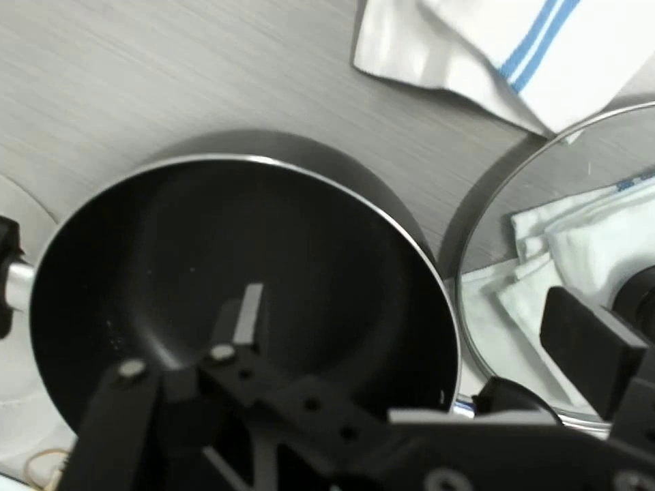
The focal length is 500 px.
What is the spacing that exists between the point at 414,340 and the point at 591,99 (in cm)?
18.5

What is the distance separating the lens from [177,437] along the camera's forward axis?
0.365 feet

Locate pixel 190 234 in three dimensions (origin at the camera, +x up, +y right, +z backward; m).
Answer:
(0.008, -0.100, -0.361)

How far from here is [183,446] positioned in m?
0.113

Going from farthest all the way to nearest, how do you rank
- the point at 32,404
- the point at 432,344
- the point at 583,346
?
the point at 32,404
the point at 432,344
the point at 583,346

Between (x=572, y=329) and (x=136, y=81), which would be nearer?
(x=572, y=329)

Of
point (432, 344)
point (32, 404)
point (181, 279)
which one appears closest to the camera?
point (432, 344)

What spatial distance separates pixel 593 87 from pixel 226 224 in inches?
9.73

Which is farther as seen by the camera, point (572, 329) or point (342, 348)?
point (342, 348)

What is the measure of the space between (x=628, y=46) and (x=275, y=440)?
0.309 meters

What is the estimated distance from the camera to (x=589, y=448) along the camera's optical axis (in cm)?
9.0

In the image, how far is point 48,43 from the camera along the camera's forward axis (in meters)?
0.319

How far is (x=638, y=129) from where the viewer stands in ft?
1.036

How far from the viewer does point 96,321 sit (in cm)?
34.8

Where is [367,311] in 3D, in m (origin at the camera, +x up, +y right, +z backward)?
(-0.049, 0.029, -0.372)

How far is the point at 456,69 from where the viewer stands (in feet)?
0.899

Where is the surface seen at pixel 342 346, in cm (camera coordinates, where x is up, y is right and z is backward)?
(-7.8, 1.1, -38.6)

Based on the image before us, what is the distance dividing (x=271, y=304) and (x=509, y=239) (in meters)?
0.177

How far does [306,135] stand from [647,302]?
235 millimetres

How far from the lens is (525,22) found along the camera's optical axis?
26.7 centimetres

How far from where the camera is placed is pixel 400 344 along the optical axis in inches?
14.24

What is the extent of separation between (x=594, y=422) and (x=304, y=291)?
0.806 ft

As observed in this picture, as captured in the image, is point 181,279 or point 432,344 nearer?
point 432,344
